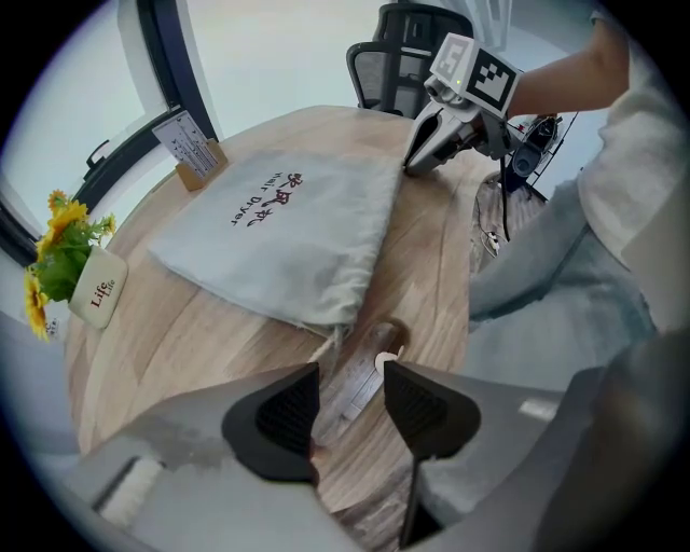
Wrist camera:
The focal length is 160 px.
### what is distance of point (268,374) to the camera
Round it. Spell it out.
Seven centimetres.

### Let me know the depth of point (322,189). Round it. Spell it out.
Eighteen centimetres.

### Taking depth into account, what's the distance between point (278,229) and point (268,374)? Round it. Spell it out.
Thirteen centimetres.

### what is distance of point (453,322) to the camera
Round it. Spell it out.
Twelve centimetres.

